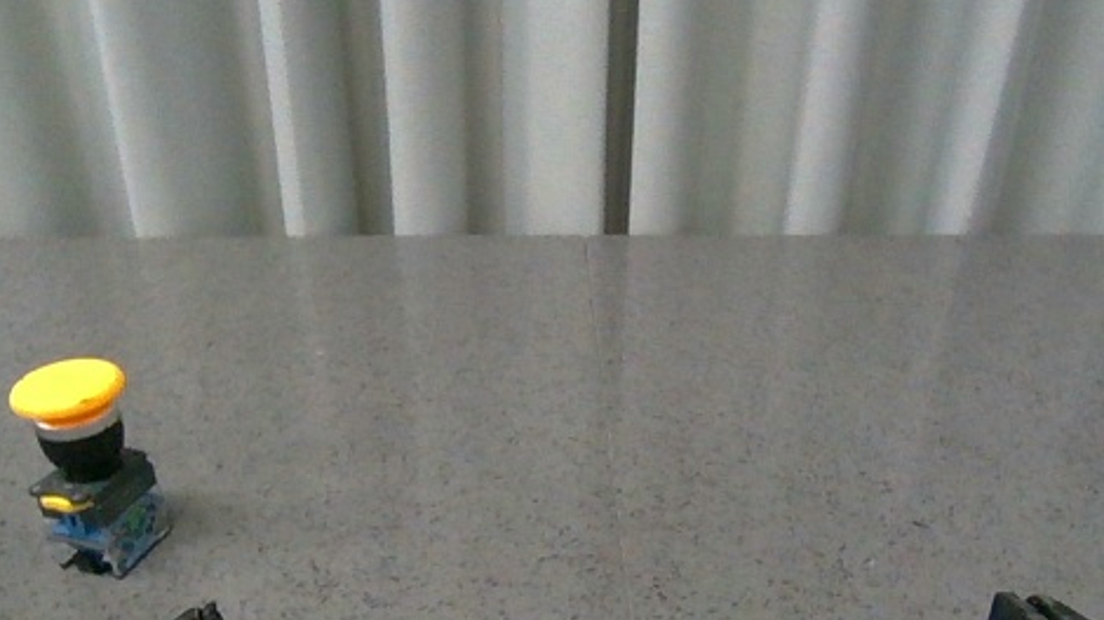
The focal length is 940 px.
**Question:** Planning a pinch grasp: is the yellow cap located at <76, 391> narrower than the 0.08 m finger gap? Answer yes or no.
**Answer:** Yes.

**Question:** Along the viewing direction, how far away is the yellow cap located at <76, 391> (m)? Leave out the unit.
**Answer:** 0.326

